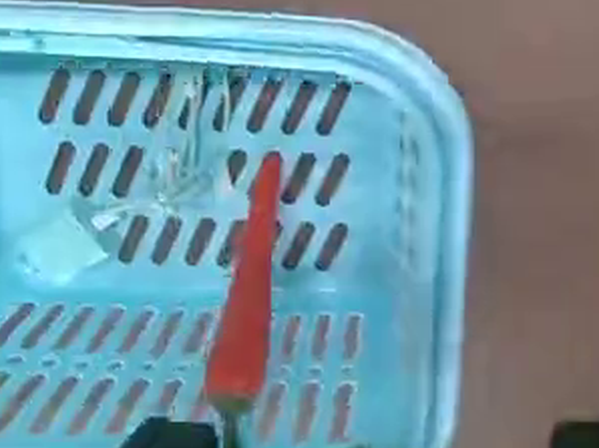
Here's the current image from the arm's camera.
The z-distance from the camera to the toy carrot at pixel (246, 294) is 44.8 centimetres.
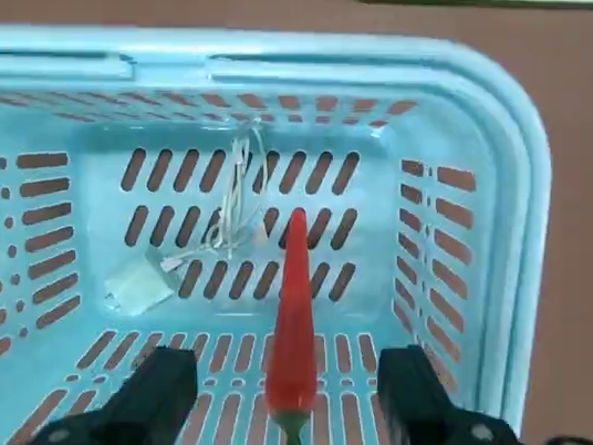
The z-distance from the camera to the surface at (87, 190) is 35.9 centimetres.
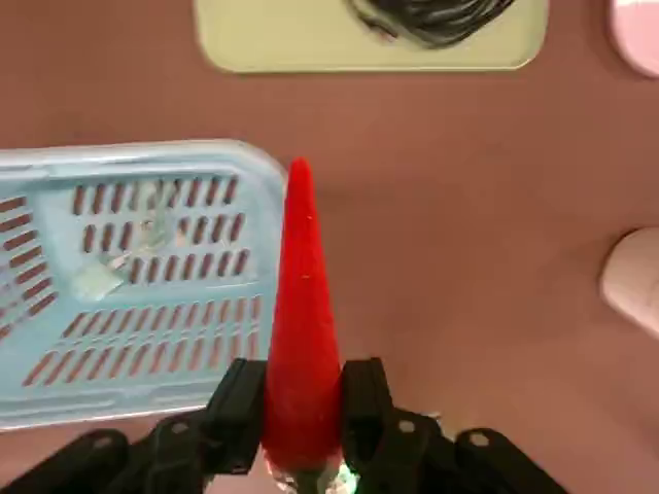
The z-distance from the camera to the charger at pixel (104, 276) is 47.1 centimetres.
